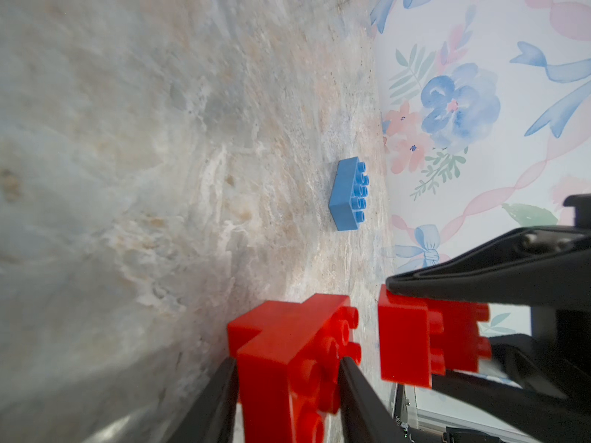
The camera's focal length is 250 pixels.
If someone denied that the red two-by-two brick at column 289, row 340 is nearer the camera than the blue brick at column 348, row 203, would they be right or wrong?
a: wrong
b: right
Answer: a
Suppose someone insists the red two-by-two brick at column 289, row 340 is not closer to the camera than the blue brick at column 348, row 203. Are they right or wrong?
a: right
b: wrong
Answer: b
